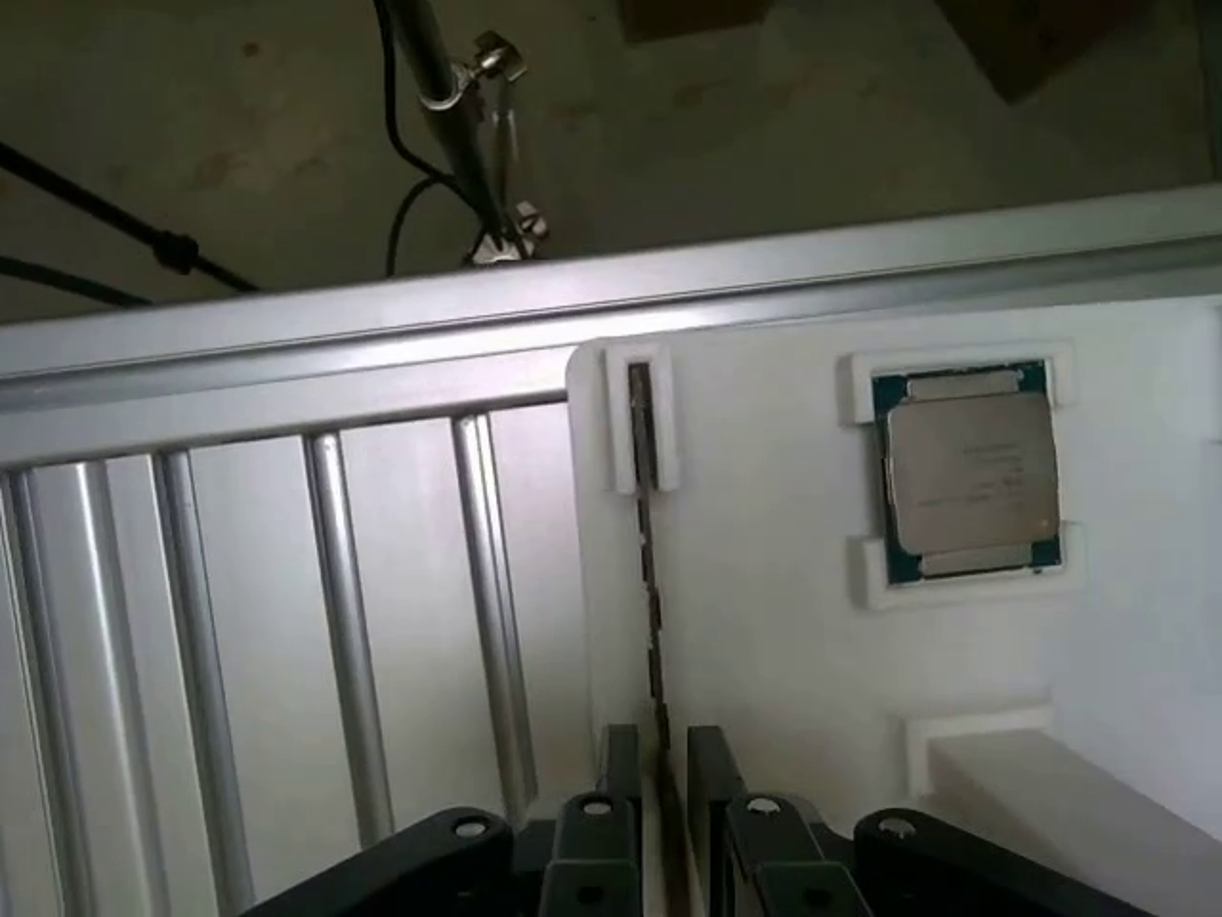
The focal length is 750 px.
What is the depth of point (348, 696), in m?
0.201
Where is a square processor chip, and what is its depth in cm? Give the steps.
Position in the image: (965, 434)
Endpoints: (959, 370), (977, 572)
Span in pixels = sqrt((977 - 959)^2 + (572 - 370)^2) = 203 px
Real span: about 5.1 cm
Depth = focal length * real span / span in pixels = 750 * 5.1 / 203 = 18.8 cm
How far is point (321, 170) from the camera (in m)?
1.024
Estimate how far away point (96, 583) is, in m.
0.197
